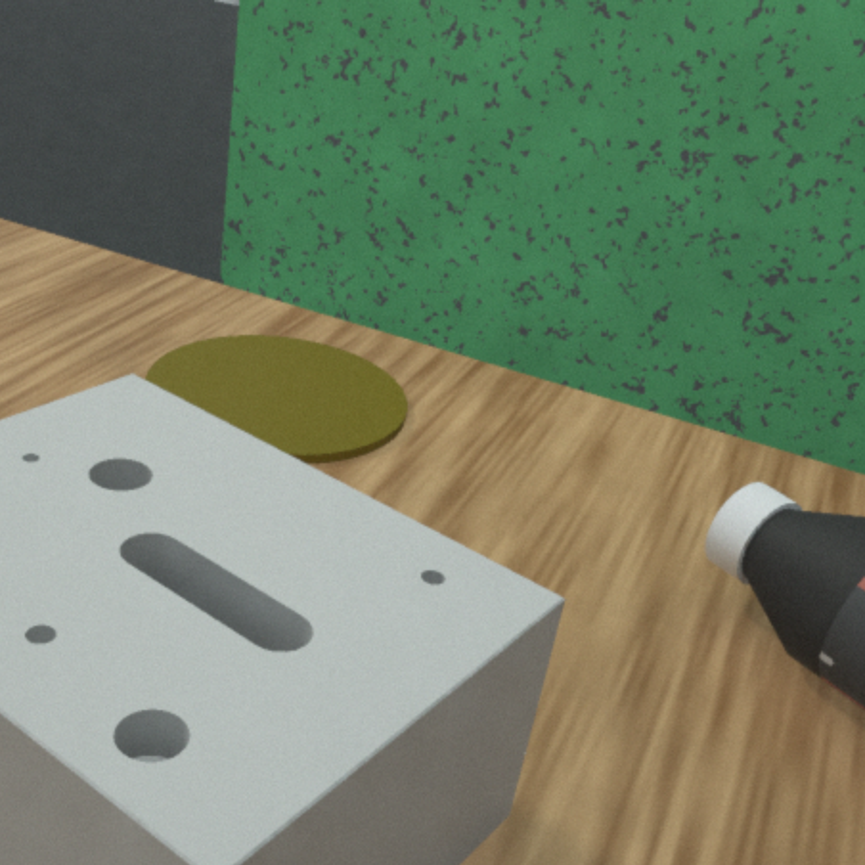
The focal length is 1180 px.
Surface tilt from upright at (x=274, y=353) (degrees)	90 degrees
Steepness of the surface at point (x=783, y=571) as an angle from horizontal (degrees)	73 degrees
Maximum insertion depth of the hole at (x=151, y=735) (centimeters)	1 cm
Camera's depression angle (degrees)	27 degrees
